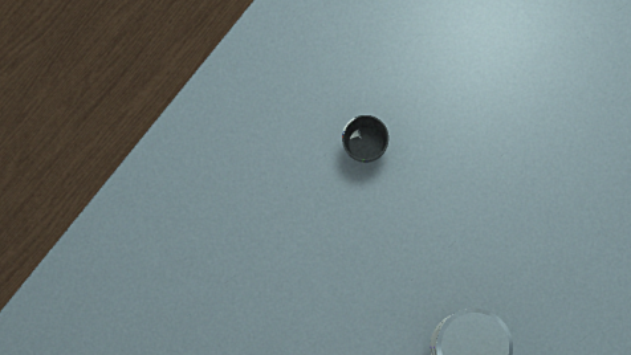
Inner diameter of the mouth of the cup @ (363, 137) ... 4 centimeters
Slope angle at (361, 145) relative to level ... 0 degrees
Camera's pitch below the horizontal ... 77 degrees
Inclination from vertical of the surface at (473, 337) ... 90 degrees
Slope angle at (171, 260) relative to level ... 0 degrees
